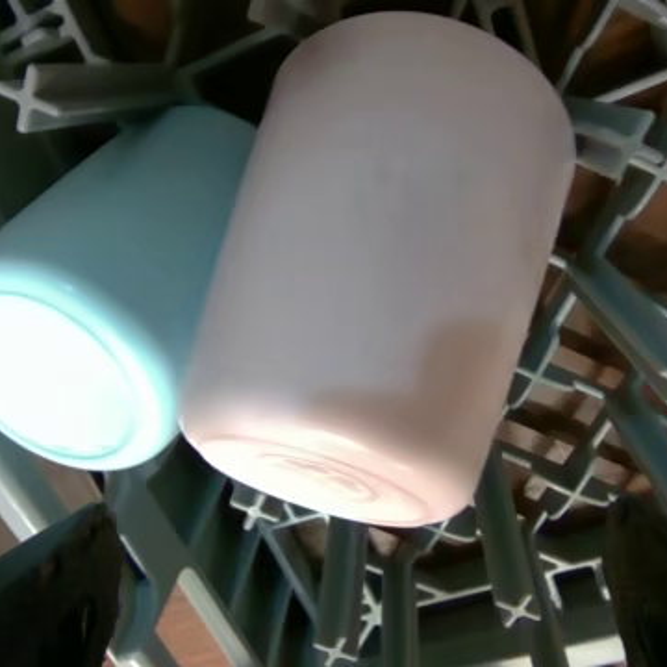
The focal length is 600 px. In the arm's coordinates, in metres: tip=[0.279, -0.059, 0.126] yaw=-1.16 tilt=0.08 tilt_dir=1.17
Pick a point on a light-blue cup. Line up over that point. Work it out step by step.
Light-blue cup: pixel (71, 299)
Where the gripper would land: (352, 494)
Gap right in the image ≈ -0.055 m
Gap up in the image ≈ 0.031 m
Image right, in the arm's axes = (cos(yaw), sin(yaw)) = (cos(-1.16), sin(-1.16)) = (0.399, -0.917)
Image up, in the arm's axes = (-sin(yaw), cos(yaw)) = (0.917, 0.399)
Move = gap right * image right + gap up * image up = -0.055 * (0.399, -0.917) + 0.031 * (0.917, 0.399) = (0.006, 0.063) m
Target = tip + move = (0.279, -0.059) + (0.006, 0.063) = (0.285, 0.004) m
Length of the move = sqrt(0.006^2 + 0.063^2) = 0.063 m
Lined up to begin with (within 0.02 m)? 0.063 >= 0.02, so no
